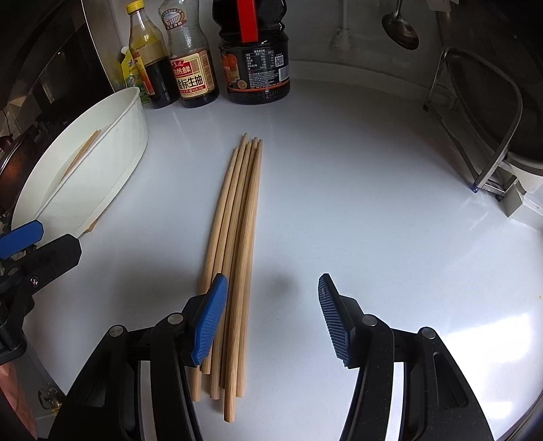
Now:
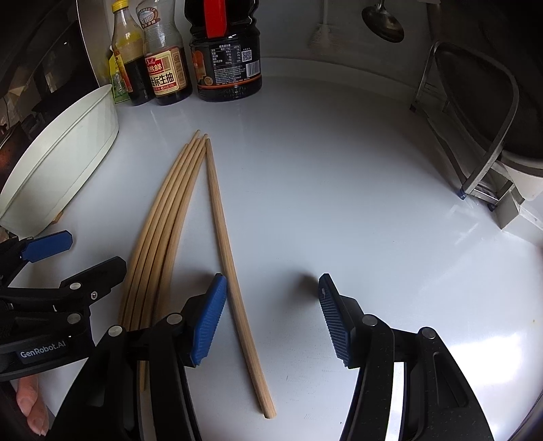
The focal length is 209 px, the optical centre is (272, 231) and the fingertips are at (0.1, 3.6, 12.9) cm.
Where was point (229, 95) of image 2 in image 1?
[262, 98]
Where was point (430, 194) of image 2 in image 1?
[442, 190]
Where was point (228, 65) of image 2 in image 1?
[262, 70]
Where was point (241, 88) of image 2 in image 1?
[272, 91]
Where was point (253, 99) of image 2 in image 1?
[286, 103]
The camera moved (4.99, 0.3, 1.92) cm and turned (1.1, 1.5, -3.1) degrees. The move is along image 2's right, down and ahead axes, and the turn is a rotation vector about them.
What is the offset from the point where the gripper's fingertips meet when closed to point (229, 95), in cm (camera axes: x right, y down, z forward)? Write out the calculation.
In image 1: (262, 98)
Lens distortion: too large to triangulate
Estimated depth ≈ 24.4 cm
Right of the camera ≈ -6.1 cm
Down from the camera ≈ -19.2 cm
Offset = (right, down, depth) - fingertips = (-6.1, -19.2, 24.4) - (0.1, 3.6, 12.9) = (-6.2, -22.8, 11.5) cm
Is that point where the fingertips would close? no
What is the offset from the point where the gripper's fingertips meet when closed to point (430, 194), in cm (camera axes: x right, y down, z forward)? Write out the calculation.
In image 1: (442, 190)
Lens distortion: too large to triangulate
Estimated depth ≈ 16.4 cm
Right of the camera ≈ 16.0 cm
Down from the camera ≈ -3.7 cm
Offset = (right, down, depth) - fingertips = (16.0, -3.7, 16.4) - (0.1, 3.6, 12.9) = (15.9, -7.3, 3.5) cm
Is that point where the fingertips would close? no
